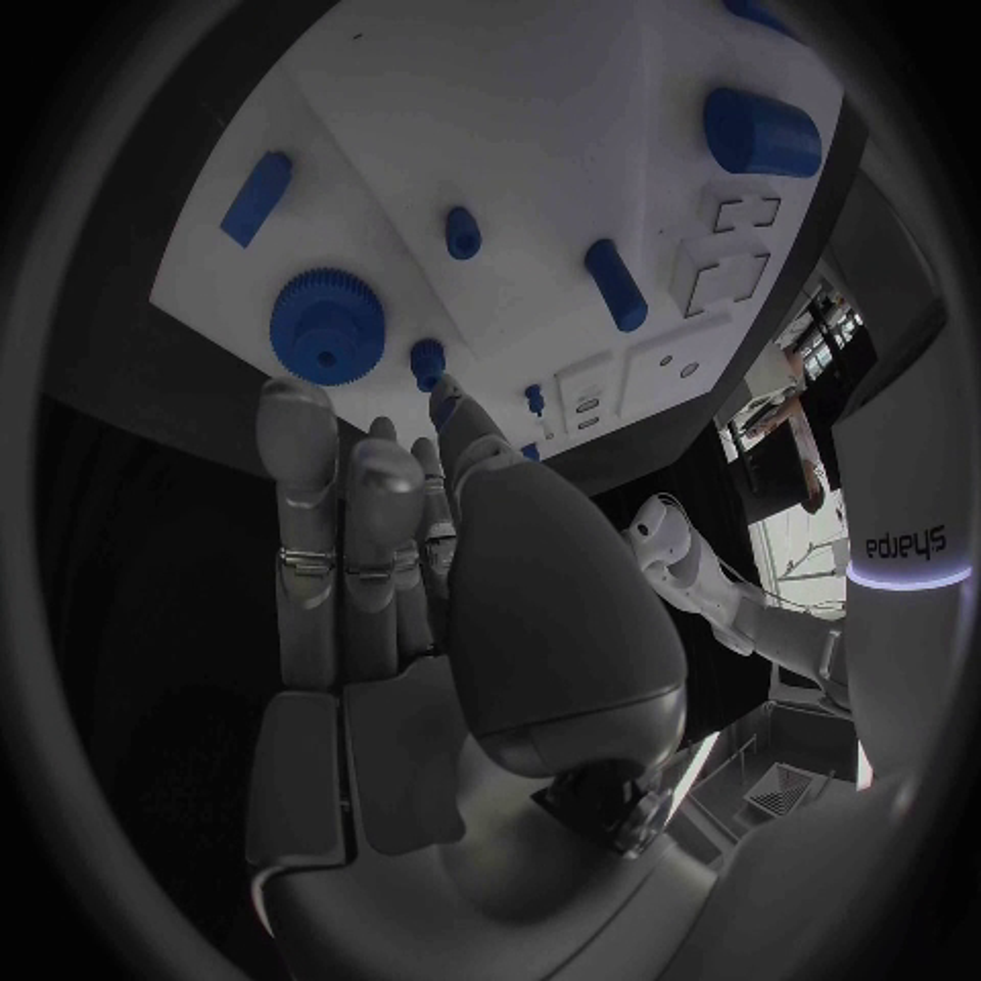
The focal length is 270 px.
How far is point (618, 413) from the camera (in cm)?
29.7
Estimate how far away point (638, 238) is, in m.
0.102
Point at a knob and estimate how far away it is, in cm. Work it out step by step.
Position in the image: (328, 330)
Edge pixels: (328, 268), (328, 385)
Apparent size = 385 - 268 = 117 px
True size ~ 5.0 cm
Depth = focal length * true size / apparent size = 270 * 5.0 / 117 = 11.5 cm
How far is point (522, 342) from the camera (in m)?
0.176
